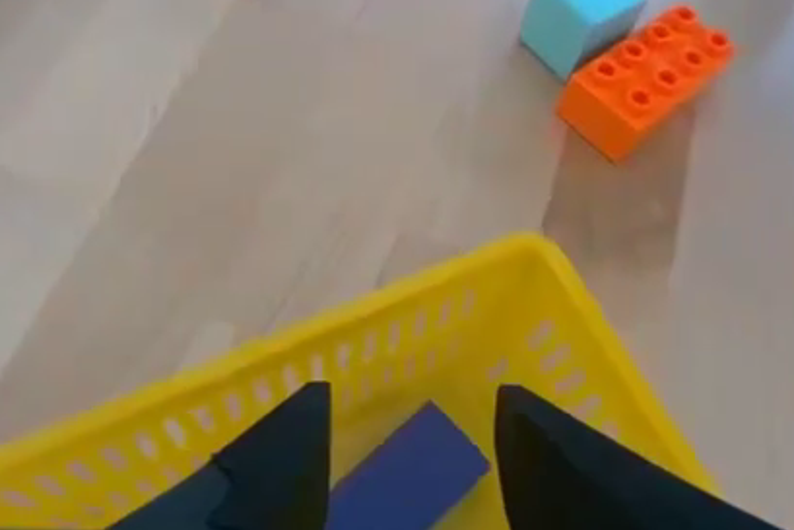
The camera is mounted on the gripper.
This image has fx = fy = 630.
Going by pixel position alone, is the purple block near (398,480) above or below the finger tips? In the image, the purple block near (398,480) is below the finger tips.
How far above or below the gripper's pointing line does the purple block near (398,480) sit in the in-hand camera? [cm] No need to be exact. Estimate: 4 cm down.
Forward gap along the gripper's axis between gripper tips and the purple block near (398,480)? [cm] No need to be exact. 4 cm.
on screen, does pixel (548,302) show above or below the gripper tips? In the photo, pixel (548,302) is above the gripper tips.
